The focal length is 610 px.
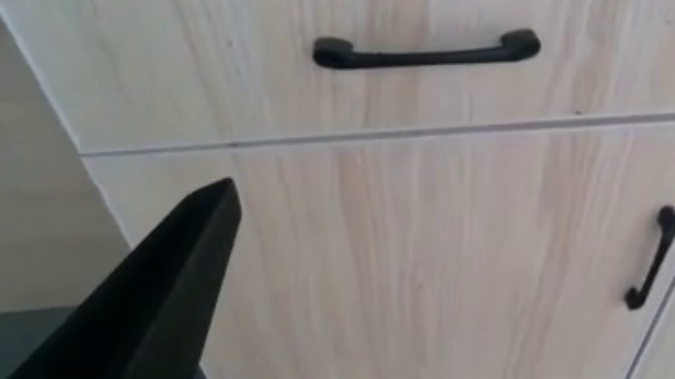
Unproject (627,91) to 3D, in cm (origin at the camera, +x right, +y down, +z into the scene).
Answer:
(19.7, -6.7, 39.0)

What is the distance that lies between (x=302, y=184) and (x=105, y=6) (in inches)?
6.45

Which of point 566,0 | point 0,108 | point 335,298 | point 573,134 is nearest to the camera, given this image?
point 566,0

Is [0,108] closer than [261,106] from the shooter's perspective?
No

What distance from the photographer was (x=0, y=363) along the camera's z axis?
1.296 meters

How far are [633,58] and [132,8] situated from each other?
0.974 ft

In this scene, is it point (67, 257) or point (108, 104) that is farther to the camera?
point (67, 257)

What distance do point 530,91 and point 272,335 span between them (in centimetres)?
34.2

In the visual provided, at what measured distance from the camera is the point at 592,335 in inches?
24.18

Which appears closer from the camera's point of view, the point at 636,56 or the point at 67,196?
the point at 636,56

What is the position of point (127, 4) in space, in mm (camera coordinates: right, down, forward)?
(-107, -97, 345)

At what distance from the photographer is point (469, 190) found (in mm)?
450

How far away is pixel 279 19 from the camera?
13.77 inches

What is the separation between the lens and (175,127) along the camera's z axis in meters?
0.403

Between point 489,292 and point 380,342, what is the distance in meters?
0.127

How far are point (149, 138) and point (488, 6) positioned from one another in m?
0.226

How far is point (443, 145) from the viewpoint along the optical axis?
0.417 m

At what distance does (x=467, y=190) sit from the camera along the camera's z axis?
17.70 inches

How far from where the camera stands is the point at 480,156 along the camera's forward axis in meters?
0.426

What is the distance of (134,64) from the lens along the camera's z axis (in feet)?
1.217

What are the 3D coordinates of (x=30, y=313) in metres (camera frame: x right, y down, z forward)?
(-0.633, 0.263, 1.379)

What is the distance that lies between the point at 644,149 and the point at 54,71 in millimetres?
391

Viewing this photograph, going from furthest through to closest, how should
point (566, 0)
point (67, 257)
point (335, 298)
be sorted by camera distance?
point (67, 257) > point (335, 298) > point (566, 0)
